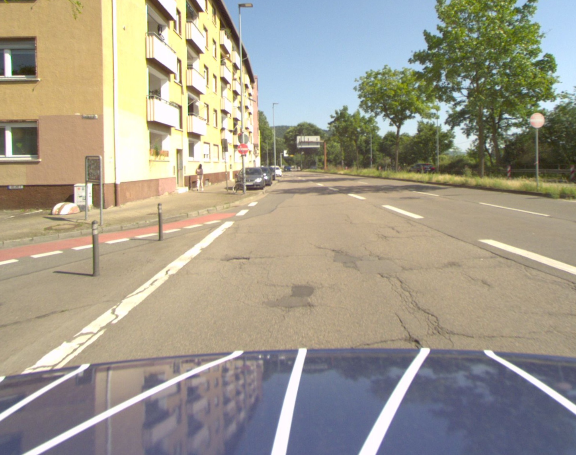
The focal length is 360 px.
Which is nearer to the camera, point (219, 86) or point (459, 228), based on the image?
point (459, 228)

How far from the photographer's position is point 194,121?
834 inches

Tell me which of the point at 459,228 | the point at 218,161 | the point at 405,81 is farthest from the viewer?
the point at 405,81

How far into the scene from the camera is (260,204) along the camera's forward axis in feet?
52.2

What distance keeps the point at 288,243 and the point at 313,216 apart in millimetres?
3723

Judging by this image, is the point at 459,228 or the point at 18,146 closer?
the point at 459,228

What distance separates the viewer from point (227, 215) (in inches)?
508

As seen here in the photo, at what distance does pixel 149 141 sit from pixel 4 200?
5.48 m

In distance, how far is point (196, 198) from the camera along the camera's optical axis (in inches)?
698

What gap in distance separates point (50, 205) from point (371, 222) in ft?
35.4

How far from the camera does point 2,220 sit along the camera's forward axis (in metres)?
11.8

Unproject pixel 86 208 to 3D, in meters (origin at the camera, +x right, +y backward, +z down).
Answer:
(-6.65, -12.39, -0.71)

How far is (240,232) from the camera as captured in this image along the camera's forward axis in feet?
31.1

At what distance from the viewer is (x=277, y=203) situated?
1585cm

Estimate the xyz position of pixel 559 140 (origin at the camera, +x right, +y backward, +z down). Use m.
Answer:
(24.21, -30.44, -7.72)

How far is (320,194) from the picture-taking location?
19170mm

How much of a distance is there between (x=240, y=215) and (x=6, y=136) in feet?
27.9

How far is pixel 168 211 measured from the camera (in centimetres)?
1318

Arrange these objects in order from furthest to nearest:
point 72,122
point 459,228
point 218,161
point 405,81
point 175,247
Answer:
1. point 405,81
2. point 218,161
3. point 72,122
4. point 459,228
5. point 175,247

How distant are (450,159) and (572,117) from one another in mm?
24552

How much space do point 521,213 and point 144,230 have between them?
1085 cm

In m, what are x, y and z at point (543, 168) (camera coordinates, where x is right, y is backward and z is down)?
(22.98, -31.15, -5.26)

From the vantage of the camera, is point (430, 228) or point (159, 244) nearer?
point (159, 244)
